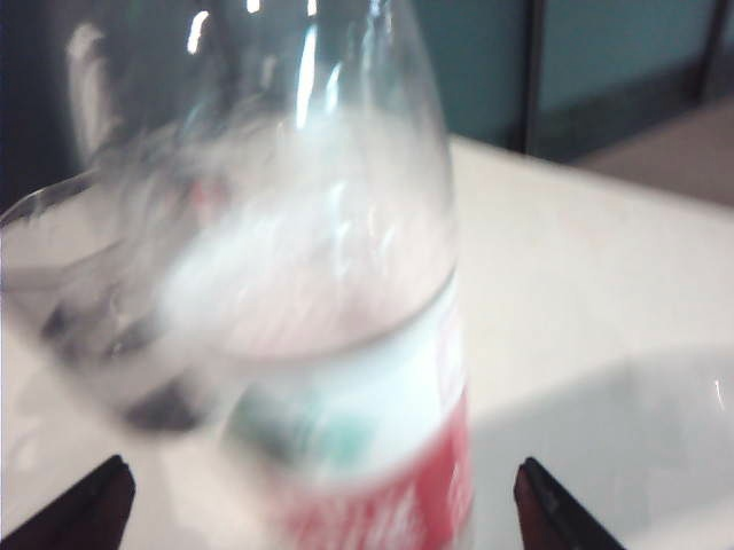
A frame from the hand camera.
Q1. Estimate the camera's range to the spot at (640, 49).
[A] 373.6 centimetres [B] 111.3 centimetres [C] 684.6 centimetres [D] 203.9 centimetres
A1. [D]

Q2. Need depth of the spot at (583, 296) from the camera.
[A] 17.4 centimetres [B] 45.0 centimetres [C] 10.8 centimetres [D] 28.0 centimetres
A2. [D]

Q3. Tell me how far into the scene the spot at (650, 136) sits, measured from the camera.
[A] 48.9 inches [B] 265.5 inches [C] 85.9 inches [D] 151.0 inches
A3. [C]

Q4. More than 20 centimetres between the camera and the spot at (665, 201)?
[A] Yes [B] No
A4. [A]

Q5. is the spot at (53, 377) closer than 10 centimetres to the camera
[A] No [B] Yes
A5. [A]

